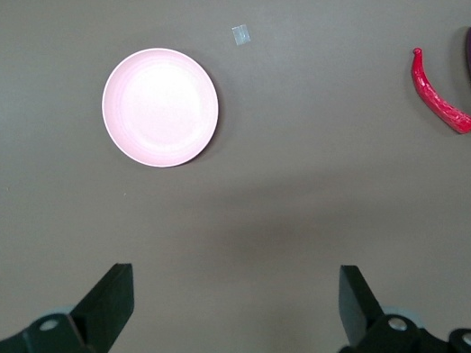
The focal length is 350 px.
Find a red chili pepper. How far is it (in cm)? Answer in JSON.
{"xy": [459, 121], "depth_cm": 55.5}
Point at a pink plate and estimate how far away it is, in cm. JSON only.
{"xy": [159, 96], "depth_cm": 59.7}
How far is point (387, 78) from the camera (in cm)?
57.7
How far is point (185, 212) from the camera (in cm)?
62.3
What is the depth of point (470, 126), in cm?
55.5
